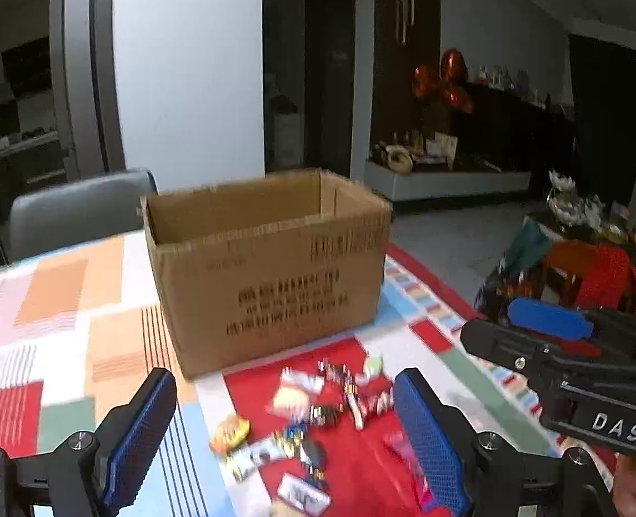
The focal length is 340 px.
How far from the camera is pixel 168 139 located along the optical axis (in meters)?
1.216

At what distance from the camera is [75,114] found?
3.670 feet

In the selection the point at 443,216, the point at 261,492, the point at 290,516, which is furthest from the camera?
the point at 443,216

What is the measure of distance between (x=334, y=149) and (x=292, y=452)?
122.45 inches

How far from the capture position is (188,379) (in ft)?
1.040

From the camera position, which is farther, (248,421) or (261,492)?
(248,421)

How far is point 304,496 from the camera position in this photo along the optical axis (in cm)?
21.5

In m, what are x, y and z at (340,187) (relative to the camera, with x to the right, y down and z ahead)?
(0.028, -0.087, 0.416)

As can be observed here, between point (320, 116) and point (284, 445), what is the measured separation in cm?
335.5

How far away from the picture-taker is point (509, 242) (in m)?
2.392

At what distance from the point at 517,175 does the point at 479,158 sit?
493mm

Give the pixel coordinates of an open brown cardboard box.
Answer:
(272, 266)

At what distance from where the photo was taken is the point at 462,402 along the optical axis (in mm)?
309

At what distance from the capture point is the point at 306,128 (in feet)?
11.351

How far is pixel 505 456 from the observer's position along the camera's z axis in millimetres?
69

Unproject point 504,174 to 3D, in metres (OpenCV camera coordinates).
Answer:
(1.786, -0.812, 2.844)

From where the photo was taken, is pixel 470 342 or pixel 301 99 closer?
pixel 470 342

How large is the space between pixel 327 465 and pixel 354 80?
2.820 metres
